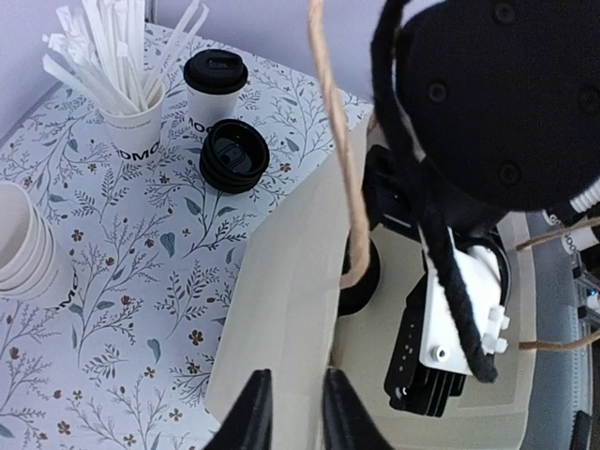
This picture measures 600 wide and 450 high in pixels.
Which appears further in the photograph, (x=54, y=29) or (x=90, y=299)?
(x=54, y=29)

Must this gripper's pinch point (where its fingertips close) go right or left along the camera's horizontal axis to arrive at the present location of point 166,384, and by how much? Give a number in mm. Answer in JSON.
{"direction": "left", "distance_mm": 143}

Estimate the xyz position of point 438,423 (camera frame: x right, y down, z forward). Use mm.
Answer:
(90, 130, 163)

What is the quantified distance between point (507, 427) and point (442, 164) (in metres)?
0.16

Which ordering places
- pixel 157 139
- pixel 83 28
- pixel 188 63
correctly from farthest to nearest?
pixel 157 139, pixel 188 63, pixel 83 28

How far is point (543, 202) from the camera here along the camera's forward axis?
0.06 m

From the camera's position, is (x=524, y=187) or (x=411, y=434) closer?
(x=524, y=187)

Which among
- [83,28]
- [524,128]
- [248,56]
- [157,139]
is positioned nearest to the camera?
[524,128]

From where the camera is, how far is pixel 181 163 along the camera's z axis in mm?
436

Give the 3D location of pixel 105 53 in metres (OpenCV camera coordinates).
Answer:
(-0.219, -0.190, 0.286)

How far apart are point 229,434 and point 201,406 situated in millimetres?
301

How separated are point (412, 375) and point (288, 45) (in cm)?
67.3

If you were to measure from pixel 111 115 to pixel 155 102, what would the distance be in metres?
0.07

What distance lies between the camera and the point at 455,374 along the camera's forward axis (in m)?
0.12

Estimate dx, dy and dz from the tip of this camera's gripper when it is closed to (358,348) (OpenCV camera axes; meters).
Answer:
(0.057, 0.067, 0.185)

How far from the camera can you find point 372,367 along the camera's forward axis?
250mm

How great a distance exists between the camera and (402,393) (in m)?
0.12

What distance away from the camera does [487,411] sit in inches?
5.65

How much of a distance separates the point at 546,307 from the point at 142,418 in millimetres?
737

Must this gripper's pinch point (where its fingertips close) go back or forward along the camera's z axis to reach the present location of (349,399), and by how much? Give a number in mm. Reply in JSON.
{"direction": "back", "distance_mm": 23}

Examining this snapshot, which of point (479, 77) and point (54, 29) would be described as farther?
point (54, 29)

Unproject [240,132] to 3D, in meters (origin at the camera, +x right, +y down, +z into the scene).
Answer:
(-0.077, -0.120, 0.421)

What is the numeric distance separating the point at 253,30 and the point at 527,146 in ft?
2.26

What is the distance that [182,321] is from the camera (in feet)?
1.11

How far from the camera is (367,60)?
0.61 metres

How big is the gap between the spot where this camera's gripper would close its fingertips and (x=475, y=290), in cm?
9.8

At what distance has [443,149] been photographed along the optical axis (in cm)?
8.0
